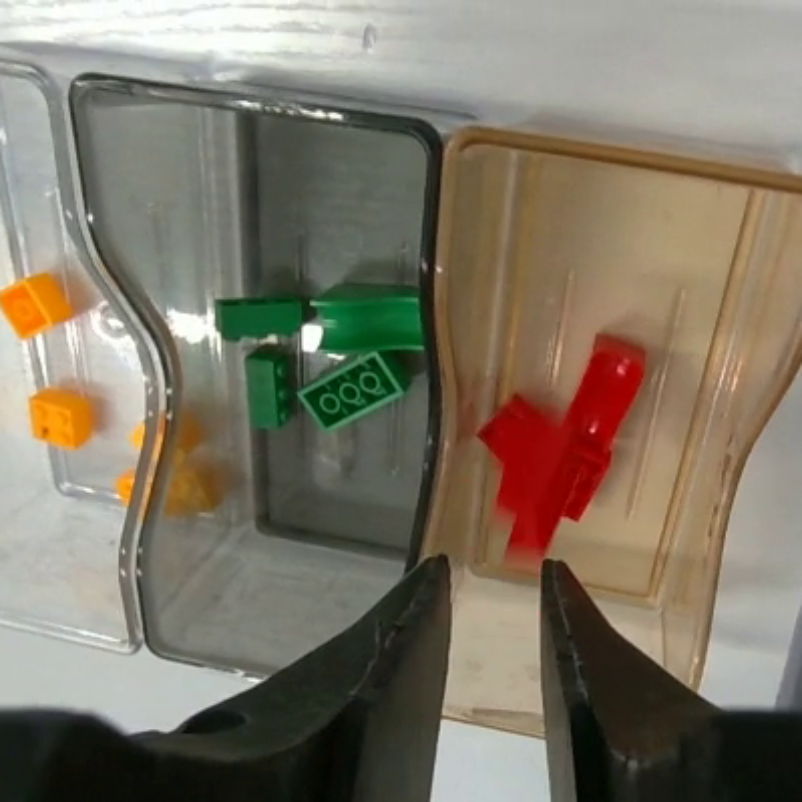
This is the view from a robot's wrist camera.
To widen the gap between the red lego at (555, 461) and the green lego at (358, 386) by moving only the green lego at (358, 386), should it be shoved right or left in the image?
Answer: left
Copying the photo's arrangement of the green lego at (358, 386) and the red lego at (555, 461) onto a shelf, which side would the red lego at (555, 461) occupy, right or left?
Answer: right
